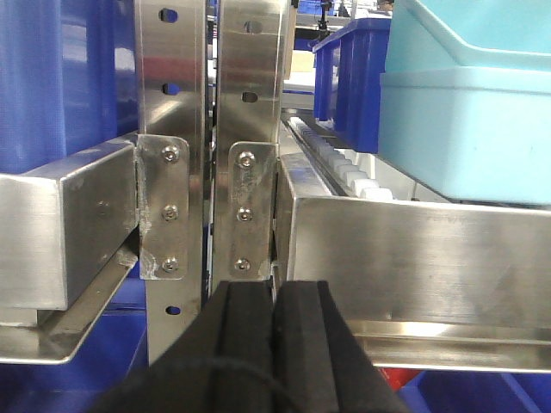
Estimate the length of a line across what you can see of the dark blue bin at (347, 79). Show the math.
Real span ~ 17.4 cm
Edges: (341, 138), (353, 21)
Span in pixels = sqrt((353 - 341)**2 + (138 - 21)**2) = 118 px
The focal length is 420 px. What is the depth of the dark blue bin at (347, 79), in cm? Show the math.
Distance from the camera = focal length * real span / span in pixels = 420 * 17.4 / 118 = 61.9 cm
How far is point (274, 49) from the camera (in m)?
0.308
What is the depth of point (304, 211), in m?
0.226
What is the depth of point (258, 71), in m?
0.317
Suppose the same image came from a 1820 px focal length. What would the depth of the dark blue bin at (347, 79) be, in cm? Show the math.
Distance from the camera = focal length * real span / span in pixels = 1820 * 17.4 / 118 = 268.4 cm
